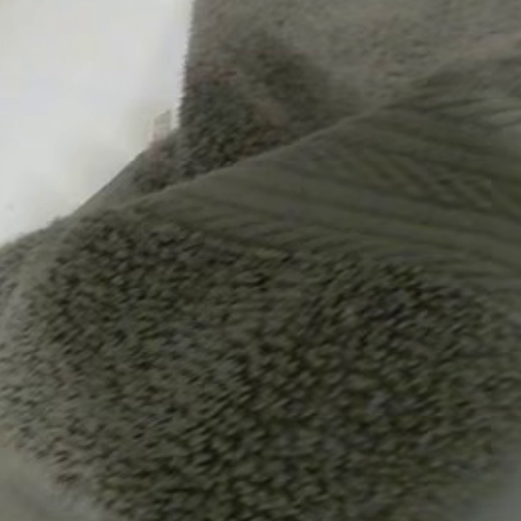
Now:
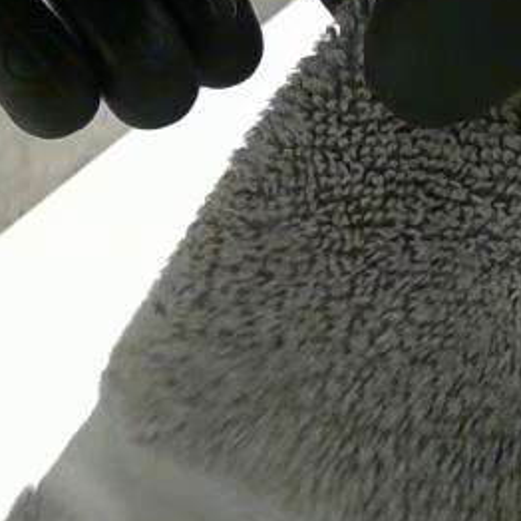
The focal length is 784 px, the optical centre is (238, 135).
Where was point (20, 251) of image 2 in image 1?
out of view
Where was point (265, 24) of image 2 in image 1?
out of view
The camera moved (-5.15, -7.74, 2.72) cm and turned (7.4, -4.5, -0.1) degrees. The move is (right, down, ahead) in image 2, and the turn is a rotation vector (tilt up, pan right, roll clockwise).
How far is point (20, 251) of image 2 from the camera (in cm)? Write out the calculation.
Same point in image 1: out of view, so can't triangulate
Depth ≈ 55.3 cm
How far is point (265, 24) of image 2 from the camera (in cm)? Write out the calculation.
Same point in image 1: out of view, so can't triangulate
Depth ≈ 66.2 cm
